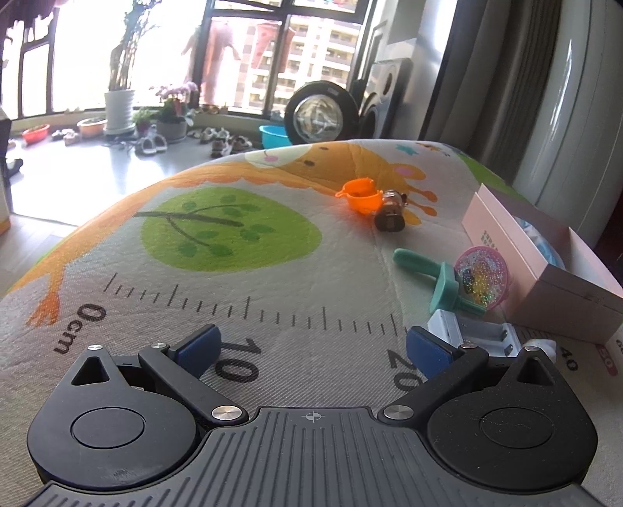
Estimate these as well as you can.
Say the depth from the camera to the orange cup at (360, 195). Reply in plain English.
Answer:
Around 32.4 centimetres.
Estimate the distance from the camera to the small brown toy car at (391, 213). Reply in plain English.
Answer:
Maybe 29.2 centimetres.
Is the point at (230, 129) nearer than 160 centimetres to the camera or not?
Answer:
no
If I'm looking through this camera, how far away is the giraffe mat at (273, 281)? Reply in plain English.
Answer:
20.1 centimetres.
